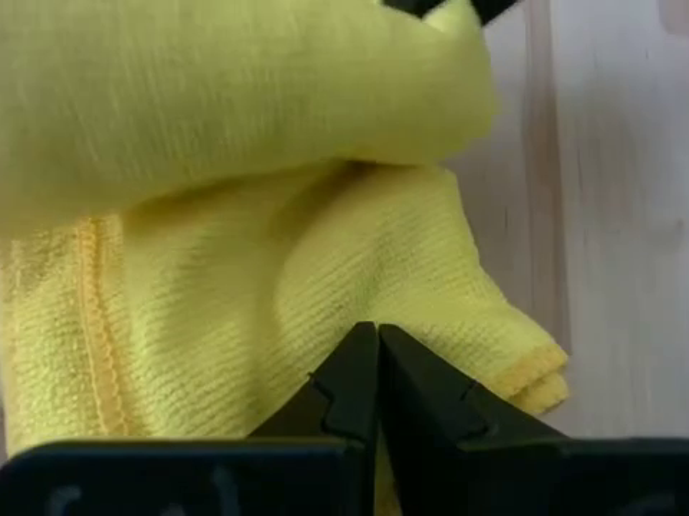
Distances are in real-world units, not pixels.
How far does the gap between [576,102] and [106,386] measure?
0.539 feet

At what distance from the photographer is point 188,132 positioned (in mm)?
85

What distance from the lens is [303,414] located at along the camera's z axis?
0.06 m

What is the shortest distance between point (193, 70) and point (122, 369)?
5.9cm

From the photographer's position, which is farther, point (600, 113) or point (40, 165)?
point (600, 113)

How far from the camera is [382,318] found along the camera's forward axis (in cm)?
10.4

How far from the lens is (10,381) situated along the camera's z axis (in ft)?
0.32

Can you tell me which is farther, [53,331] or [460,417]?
[53,331]

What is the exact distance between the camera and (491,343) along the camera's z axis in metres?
0.10

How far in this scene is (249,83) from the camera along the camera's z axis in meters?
0.08

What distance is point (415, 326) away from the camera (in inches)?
4.02

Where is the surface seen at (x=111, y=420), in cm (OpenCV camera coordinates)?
(-4.6, 3.2, 9.0)

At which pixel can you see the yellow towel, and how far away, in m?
[300, 310], 0.100 m

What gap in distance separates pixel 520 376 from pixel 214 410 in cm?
6.3

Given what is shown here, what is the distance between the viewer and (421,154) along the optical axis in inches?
4.46

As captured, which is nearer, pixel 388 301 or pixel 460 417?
pixel 460 417

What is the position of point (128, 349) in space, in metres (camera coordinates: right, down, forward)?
(-0.044, 0.018, 0.093)
